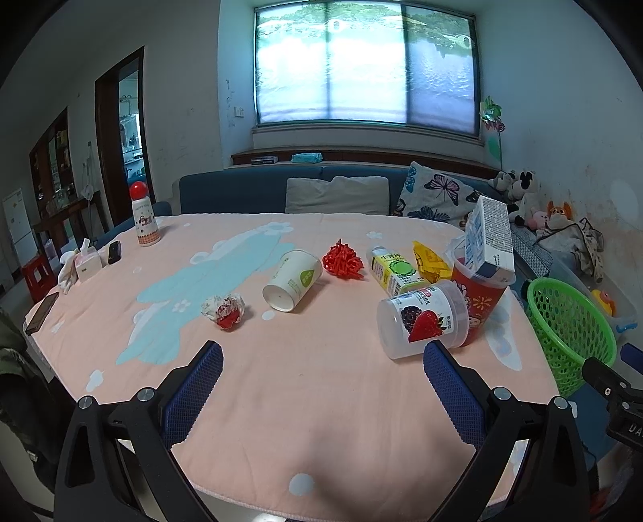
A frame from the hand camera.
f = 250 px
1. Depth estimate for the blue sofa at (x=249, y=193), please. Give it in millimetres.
about 1456 millimetres
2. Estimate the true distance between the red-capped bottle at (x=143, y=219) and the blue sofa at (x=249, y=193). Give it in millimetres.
about 966 millimetres
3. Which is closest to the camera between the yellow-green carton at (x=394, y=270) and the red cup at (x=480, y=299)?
the red cup
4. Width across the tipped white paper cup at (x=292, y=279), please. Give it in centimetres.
about 5.4 centimetres
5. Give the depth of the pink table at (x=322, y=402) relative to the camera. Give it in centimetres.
about 23.8 centimetres
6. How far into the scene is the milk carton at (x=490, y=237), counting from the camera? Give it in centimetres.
about 22.3 centimetres
